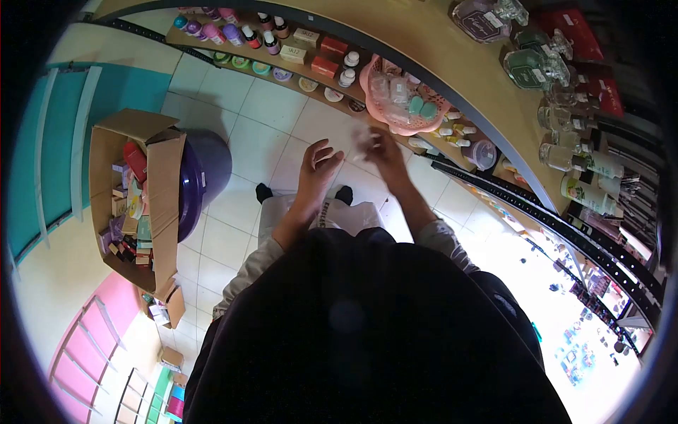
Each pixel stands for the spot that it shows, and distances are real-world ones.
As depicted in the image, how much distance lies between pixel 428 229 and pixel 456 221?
3.586 feet

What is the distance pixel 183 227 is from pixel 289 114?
690mm

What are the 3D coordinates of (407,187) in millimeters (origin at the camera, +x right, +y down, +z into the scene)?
(122, -59, 382)

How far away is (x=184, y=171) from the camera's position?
1.887 ft

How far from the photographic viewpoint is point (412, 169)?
1.129 meters

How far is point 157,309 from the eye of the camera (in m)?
1.098

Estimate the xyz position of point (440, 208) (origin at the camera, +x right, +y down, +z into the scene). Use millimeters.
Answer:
(617, -65, 1238)

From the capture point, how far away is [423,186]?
117.0 cm

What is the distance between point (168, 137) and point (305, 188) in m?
0.471

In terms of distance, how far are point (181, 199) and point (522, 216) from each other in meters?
1.552

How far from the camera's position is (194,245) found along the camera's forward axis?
3.906ft

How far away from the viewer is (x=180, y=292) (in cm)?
126.9

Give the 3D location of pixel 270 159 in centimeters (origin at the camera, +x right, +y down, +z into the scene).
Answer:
(-35.4, -30.0, 102.9)

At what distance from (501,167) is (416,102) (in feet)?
1.571

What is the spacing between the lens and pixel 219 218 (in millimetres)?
1087

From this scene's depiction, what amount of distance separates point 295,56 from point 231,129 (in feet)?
2.236

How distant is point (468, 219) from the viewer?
1260mm

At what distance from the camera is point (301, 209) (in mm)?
350
